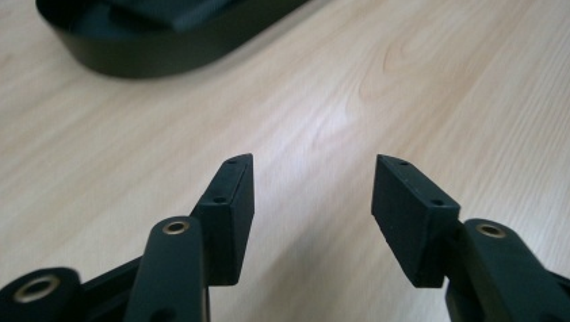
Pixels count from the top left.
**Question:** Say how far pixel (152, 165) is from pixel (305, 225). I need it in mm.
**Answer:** Roughly 86 mm.

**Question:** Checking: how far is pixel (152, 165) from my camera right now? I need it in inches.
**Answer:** Its depth is about 6.1 in.

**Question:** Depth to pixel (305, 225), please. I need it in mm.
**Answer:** 133 mm, roughly.

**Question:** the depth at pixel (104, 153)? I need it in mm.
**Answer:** 159 mm or so.

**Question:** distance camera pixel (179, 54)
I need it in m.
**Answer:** 0.180 m.

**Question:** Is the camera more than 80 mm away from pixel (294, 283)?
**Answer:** yes

